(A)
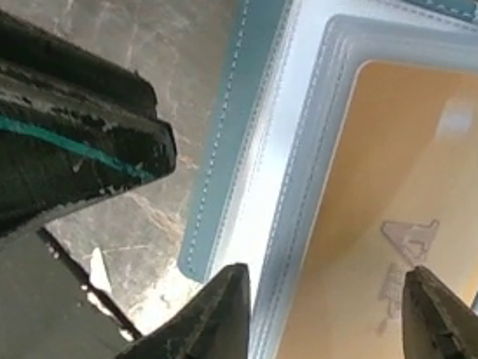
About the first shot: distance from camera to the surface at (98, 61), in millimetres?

The depth is 153 mm.

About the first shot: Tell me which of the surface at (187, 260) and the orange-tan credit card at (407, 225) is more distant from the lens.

I think the surface at (187, 260).

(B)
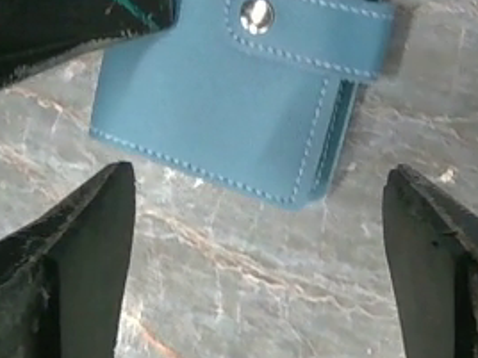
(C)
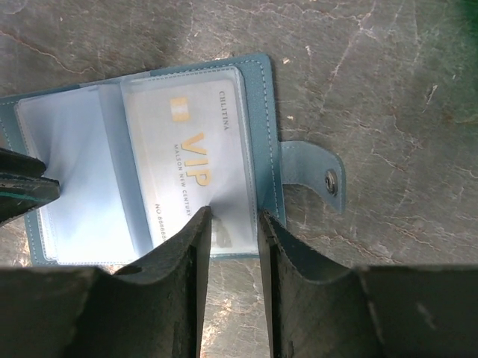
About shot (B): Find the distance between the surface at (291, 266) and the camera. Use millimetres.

That's 227 mm.

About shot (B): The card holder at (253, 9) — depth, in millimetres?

That's 188 mm.

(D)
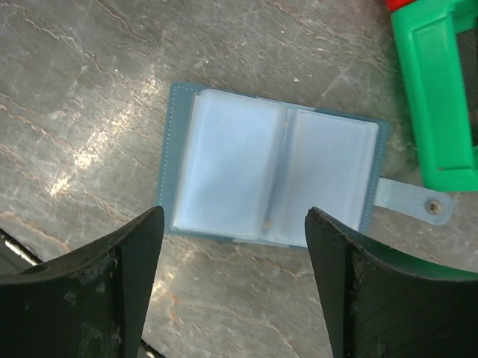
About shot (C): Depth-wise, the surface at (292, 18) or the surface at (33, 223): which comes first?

The surface at (292, 18) is closer.

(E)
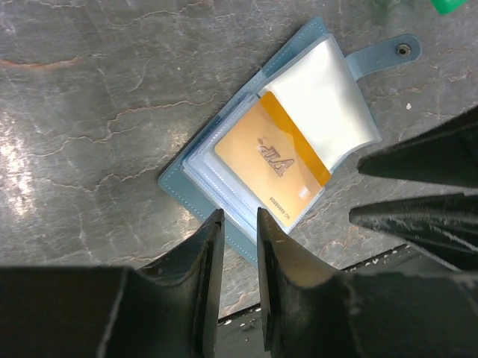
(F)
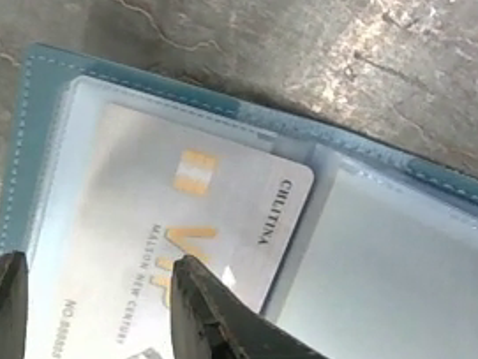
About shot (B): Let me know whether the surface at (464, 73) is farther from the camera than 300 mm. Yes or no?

no

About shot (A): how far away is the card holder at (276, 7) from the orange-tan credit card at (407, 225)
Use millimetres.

Estimated: 79 mm.

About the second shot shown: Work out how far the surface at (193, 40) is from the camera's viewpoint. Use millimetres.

199 mm from the camera.

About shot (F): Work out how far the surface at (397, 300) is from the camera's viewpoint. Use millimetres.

Estimated at 165 mm.

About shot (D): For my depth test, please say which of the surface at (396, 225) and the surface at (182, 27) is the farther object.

The surface at (396, 225) lies farther out.

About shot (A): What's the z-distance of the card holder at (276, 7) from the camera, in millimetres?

Around 188 mm.

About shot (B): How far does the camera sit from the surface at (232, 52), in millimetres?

Depth: 195 mm.

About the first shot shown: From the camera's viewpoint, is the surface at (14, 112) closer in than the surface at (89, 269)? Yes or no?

yes

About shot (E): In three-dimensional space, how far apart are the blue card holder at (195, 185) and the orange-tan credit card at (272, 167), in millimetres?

About 54 mm, straight-line.

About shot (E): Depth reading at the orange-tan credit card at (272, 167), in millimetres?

202 mm from the camera.

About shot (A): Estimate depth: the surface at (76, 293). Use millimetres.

Roughly 263 mm from the viewpoint.

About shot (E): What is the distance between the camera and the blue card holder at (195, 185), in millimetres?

Around 189 mm.

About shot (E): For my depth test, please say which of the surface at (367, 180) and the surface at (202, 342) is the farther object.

The surface at (367, 180) is the more distant one.

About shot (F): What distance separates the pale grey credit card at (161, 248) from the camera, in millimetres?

I'd say 183 mm.

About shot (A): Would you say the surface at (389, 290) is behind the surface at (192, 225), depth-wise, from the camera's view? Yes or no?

no

